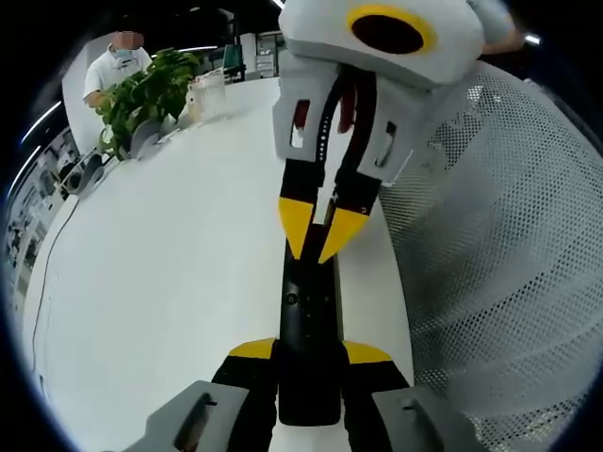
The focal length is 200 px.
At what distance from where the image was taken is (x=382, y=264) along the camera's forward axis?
0.530ft

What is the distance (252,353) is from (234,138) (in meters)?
0.352

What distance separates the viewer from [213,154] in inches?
10.88

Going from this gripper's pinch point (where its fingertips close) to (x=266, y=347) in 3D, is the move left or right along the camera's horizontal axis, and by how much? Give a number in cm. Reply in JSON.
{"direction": "left", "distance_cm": 2.1}

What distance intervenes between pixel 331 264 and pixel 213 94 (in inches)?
18.63

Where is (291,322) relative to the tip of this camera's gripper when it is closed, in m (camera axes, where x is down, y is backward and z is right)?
(0.003, -0.002, -0.012)

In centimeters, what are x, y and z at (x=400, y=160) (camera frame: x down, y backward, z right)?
(-4.6, -9.5, 4.9)

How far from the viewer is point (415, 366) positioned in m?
0.119

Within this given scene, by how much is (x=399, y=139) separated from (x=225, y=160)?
0.258 m

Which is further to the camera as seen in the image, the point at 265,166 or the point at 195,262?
the point at 265,166

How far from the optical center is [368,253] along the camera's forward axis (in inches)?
6.60

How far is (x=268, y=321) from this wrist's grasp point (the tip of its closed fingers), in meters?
0.030

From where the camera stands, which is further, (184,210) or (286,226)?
(184,210)

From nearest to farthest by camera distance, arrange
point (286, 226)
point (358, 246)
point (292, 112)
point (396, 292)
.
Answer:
point (292, 112) → point (286, 226) → point (396, 292) → point (358, 246)

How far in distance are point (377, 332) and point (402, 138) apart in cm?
12.7

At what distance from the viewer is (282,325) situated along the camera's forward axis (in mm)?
127

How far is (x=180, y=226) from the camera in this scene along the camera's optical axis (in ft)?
0.606

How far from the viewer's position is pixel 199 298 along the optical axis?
14.0cm

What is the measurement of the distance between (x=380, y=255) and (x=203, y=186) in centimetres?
22.5

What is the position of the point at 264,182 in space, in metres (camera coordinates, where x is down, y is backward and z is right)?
(-0.073, -0.226, -0.058)

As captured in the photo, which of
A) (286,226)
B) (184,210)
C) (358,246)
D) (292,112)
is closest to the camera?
(292,112)

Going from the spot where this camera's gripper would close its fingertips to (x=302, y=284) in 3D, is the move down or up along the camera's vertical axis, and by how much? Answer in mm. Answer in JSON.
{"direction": "up", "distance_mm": 21}

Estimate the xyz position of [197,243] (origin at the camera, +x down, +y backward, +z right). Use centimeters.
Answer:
(0.0, -17.2, -11.3)

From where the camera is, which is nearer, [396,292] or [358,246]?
[396,292]

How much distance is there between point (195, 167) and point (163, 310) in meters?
0.225

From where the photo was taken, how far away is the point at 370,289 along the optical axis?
148 millimetres

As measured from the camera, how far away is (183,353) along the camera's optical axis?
111 millimetres
